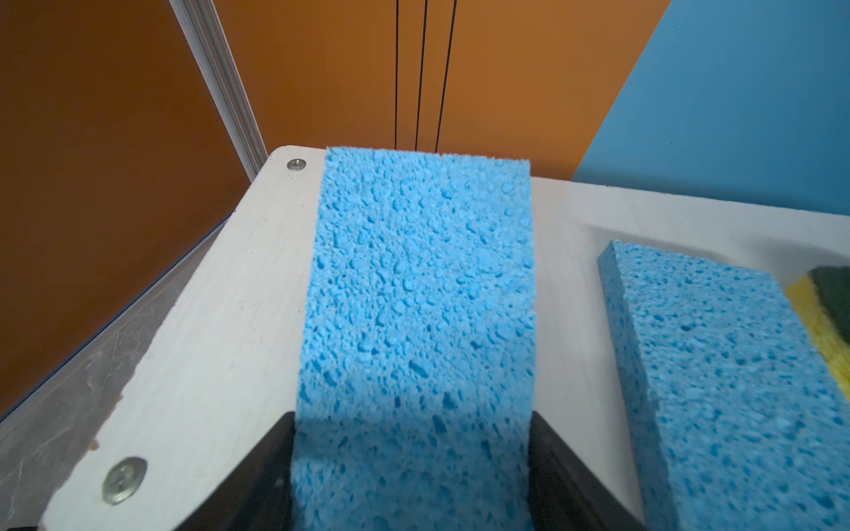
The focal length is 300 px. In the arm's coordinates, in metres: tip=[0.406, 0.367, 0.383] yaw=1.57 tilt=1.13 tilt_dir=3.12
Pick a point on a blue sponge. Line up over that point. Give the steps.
Blue sponge: at (417, 382)
Going straight down, the gripper lands at: (411, 427)
Offset right in the image: about 0.000 m
Offset up in the image: about 0.006 m
Image right, in the arm's axes = (cos(yaw), sin(yaw)) = (cos(1.57), sin(1.57)) = (0.001, 1.000)
Image up, in the arm's axes = (-sin(yaw), cos(yaw)) = (-1.000, 0.001)
Move = offset right * image right + offset up * image up = 0.000 * (0.001, 1.000) + 0.006 * (-1.000, 0.001) = (-0.006, 0.000) m
Goal = tip + move = (0.406, 0.367) + (-0.006, 0.000) = (0.400, 0.367) m
Distance to move = sqrt((-0.006)^2 + 0.000^2) = 0.006 m
Lined up already (within 0.02 m)? 0.006 < 0.02, so yes
